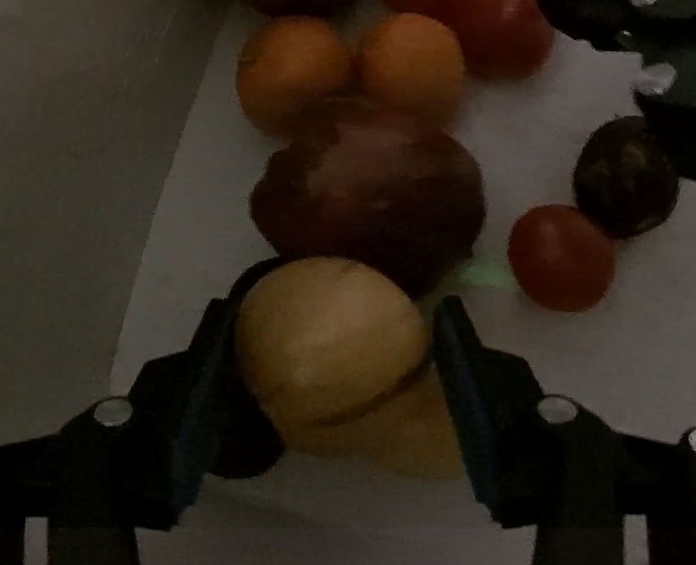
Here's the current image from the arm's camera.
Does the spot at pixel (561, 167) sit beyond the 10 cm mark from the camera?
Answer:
yes
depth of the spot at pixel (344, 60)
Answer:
about 15.0 cm
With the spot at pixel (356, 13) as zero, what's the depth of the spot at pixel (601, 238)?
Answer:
about -2.7 cm
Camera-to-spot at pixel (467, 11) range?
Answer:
about 14.7 cm
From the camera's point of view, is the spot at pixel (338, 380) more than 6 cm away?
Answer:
yes
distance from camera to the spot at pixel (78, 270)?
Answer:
about 14.8 cm
